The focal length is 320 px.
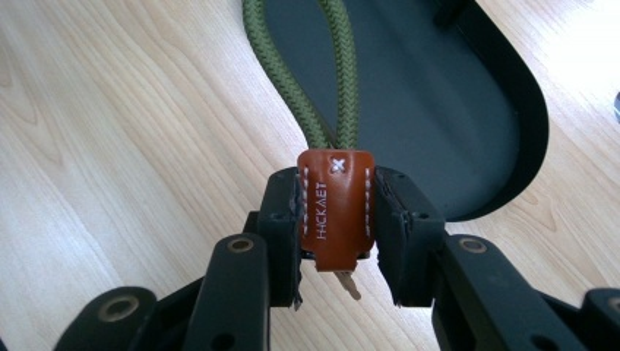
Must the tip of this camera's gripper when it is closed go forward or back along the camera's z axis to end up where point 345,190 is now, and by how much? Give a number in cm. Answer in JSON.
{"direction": "back", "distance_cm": 1.7}

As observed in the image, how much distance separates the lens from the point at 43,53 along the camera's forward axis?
0.853 feet

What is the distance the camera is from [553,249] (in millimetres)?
251

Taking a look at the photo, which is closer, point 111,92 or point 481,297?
point 481,297

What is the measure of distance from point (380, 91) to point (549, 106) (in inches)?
5.71

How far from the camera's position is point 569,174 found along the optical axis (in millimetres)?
260

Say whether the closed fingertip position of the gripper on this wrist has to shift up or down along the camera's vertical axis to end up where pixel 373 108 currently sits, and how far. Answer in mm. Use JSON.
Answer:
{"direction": "up", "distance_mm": 61}

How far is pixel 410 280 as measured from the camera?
7.7 centimetres

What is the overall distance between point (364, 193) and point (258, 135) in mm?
173

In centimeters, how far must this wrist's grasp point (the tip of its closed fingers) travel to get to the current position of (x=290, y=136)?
15.1

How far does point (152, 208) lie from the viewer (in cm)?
24.5

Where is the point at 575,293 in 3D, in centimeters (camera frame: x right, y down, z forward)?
(20.8, 9.2, 24.7)

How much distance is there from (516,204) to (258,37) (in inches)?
9.90

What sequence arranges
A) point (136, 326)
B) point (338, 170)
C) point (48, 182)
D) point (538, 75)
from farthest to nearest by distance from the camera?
point (538, 75)
point (48, 182)
point (338, 170)
point (136, 326)

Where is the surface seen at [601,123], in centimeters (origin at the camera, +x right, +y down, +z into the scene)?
(24.8, -4.4, 26.8)

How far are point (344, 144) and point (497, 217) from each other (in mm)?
214

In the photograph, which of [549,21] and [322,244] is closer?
[322,244]

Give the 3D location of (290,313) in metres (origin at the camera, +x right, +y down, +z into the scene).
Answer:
(-0.014, 0.104, 0.237)

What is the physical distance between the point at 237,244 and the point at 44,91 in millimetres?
283

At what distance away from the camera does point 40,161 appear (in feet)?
0.811

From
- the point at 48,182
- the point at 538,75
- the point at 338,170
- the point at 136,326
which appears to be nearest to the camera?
the point at 136,326

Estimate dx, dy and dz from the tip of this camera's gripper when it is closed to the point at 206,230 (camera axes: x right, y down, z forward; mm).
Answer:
(-88, 36, 131)

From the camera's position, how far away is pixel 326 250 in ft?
0.315

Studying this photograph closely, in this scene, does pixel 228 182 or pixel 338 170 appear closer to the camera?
pixel 338 170

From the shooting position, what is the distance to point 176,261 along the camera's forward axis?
0.240 meters

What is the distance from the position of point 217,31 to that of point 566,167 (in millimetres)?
313

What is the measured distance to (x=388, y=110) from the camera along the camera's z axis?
262mm
